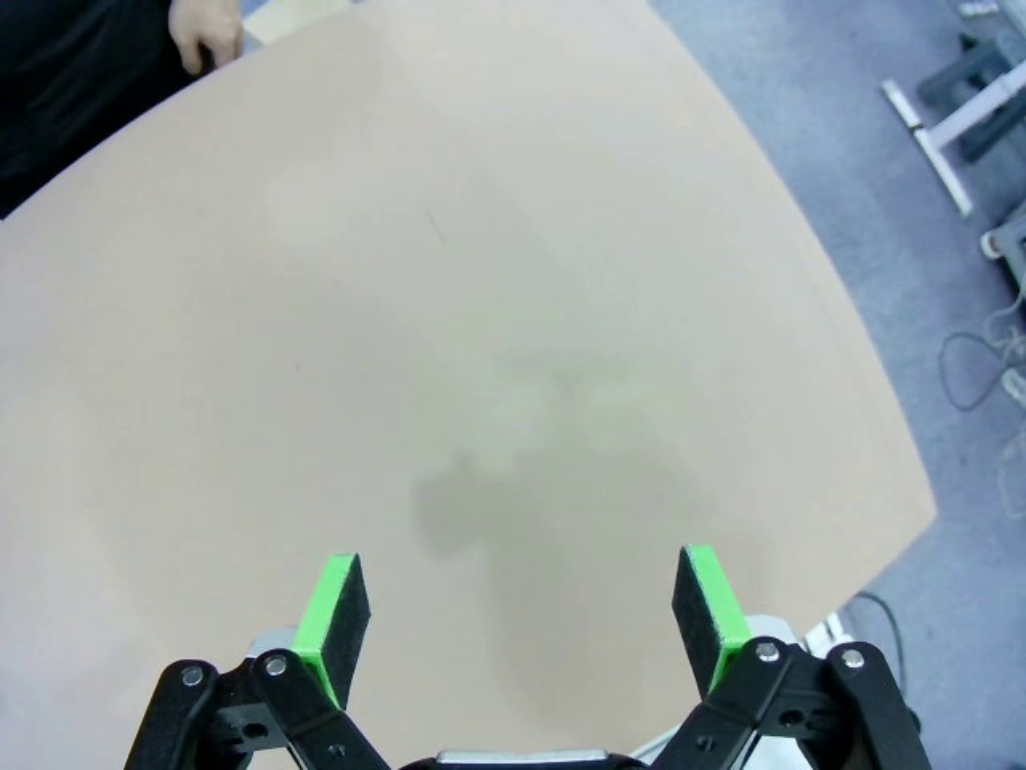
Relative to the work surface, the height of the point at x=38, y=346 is 0 mm.
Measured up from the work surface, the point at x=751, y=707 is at 285 mm.
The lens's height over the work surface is 360 mm.
